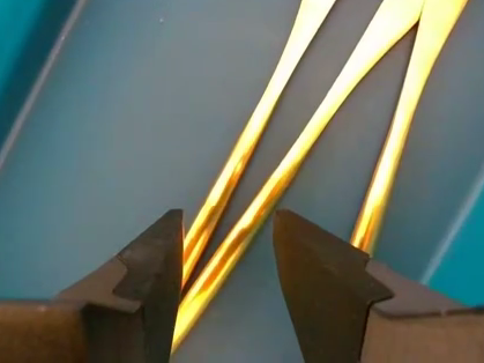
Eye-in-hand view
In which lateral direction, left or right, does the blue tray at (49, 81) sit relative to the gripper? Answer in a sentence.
From the hand's current position, the blue tray is to the left.

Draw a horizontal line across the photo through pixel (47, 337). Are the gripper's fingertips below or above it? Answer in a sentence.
In the photo, the gripper's fingertips are above pixel (47, 337).

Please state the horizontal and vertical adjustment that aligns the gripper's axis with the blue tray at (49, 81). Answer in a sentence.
In gripper coordinates, pointing the fingers straight at the blue tray at (49, 81) calls for a shift of 75 millimetres left and 31 millimetres up.

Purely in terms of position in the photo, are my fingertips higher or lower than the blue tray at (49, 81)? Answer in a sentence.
In the photo, the fingertips appear lower than the blue tray at (49, 81).

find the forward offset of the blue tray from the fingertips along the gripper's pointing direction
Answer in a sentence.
The approach depth from the fingertips to the blue tray is about 72 millimetres.

